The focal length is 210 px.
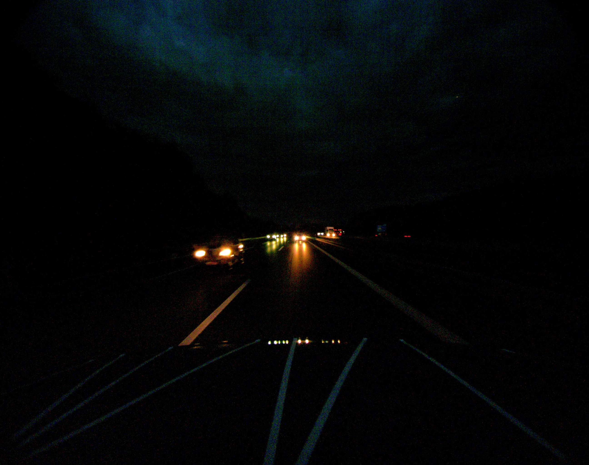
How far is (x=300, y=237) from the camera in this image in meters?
39.6

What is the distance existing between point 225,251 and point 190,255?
33.0 feet

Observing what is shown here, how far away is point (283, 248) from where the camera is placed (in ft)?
69.6

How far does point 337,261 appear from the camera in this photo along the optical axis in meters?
11.4

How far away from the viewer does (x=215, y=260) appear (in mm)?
8524

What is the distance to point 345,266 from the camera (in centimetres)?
979

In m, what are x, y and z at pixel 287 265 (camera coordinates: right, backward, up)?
(-0.42, -10.42, -1.56)

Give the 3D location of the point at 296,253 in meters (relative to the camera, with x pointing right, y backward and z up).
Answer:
(0.10, -15.90, -1.48)

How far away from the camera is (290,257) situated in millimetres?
13679

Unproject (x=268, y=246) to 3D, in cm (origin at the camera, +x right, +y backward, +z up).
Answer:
(-328, -2519, -147)

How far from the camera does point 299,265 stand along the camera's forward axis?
34.3 ft

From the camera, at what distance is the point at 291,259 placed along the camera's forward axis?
12641mm

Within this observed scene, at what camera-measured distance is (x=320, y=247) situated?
21640mm

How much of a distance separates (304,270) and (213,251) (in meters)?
4.03
